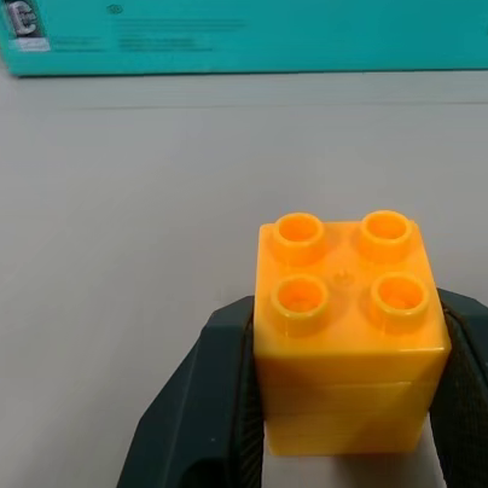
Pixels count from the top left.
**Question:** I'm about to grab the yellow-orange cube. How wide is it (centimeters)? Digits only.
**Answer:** 3.1

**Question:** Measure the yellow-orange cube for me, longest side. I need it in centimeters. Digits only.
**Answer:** 4.5

